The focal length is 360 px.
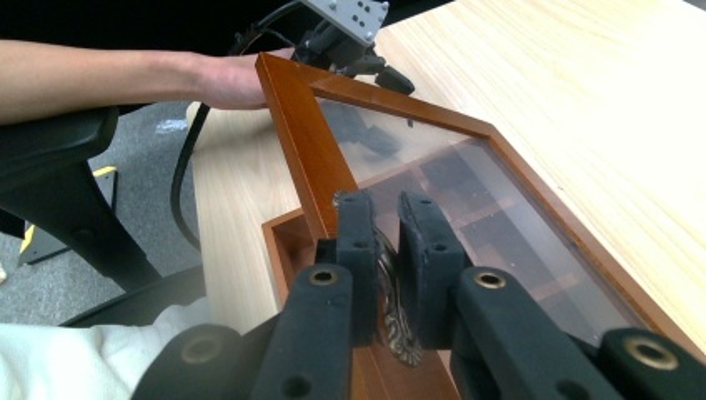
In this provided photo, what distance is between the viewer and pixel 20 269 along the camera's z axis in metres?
1.216

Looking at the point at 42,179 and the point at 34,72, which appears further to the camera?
the point at 42,179

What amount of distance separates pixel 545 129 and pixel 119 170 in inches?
61.29

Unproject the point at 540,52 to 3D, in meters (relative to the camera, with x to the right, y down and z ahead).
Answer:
(0.218, -0.171, 0.418)

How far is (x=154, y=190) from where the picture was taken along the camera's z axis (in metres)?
1.337

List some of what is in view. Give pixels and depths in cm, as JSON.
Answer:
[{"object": "small metal clasp", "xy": [393, 329], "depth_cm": 9.5}]

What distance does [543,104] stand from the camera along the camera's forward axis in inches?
14.71

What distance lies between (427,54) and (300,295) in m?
0.449

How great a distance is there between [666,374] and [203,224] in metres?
0.368

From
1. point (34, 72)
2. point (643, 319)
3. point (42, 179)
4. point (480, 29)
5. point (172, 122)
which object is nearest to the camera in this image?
point (643, 319)

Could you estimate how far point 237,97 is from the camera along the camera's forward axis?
334 millimetres

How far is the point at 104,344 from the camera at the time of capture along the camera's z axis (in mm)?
370

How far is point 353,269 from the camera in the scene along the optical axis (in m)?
0.079

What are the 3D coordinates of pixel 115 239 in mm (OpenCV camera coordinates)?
(-300, 50, 456)

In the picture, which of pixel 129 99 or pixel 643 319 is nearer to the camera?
pixel 643 319

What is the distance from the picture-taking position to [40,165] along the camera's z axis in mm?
316

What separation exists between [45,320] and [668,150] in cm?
148.6

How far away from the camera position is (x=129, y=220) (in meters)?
1.280
